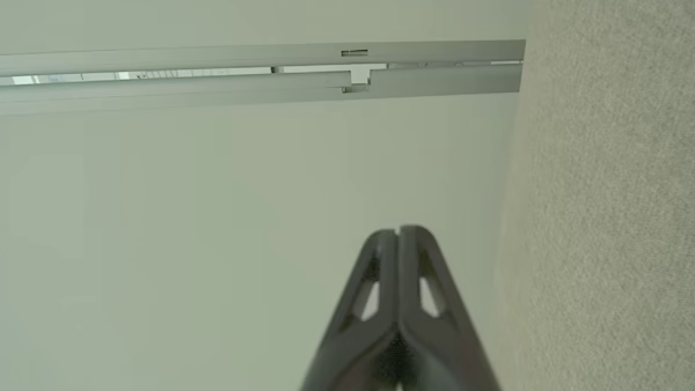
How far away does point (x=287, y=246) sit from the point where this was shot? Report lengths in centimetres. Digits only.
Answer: 87.3
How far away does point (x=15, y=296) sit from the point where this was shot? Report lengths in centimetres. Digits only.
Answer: 90.3
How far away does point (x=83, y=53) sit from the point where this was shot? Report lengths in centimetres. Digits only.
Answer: 73.1
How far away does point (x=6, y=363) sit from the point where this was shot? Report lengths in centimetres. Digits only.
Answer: 97.7
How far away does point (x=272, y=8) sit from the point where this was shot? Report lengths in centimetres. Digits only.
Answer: 71.0
